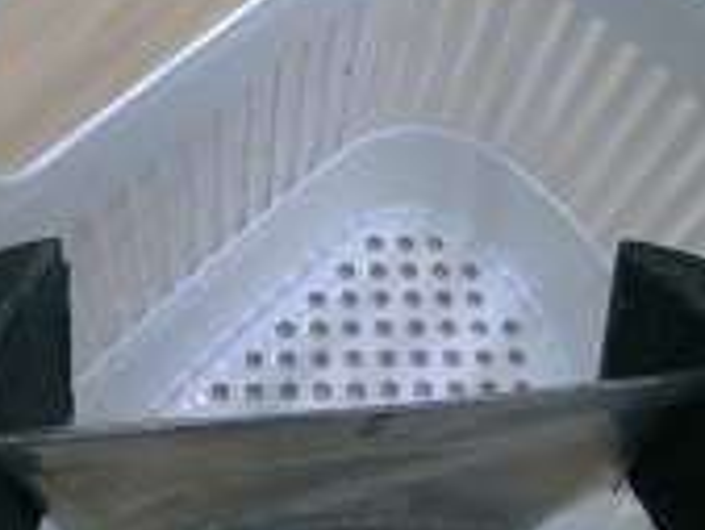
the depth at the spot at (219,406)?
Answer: 221 mm
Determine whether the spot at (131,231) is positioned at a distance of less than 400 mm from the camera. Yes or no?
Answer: Yes
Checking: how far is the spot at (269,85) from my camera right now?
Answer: 177 mm
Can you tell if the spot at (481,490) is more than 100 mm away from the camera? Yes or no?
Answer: No
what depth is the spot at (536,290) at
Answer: 243 mm
